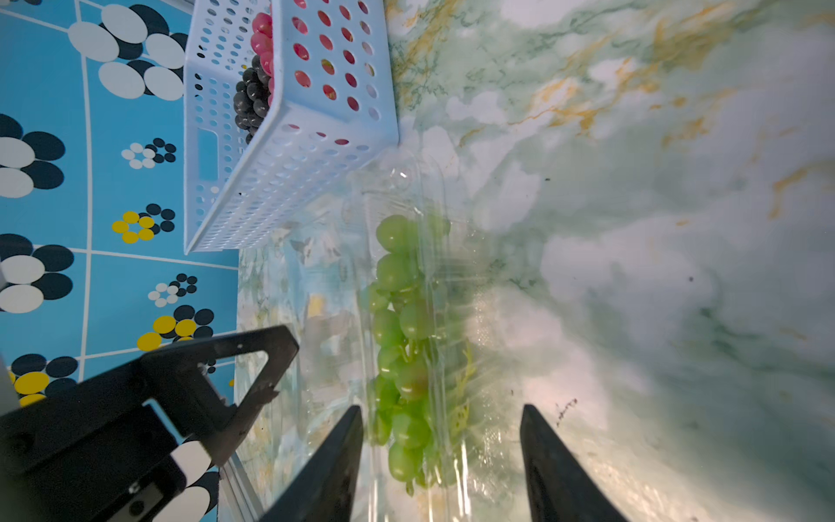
how far left or right do the fingers have to go to be in line with the pale blue perforated basket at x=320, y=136
[centimeters] Count left as positive. 7.0
In the wrist camera image, does the gripper need to move up or down to point straight at the pale blue perforated basket? up
Along the approach direction, how far must the gripper still advance to reach the pale blue perforated basket, in centimeters? 12.4
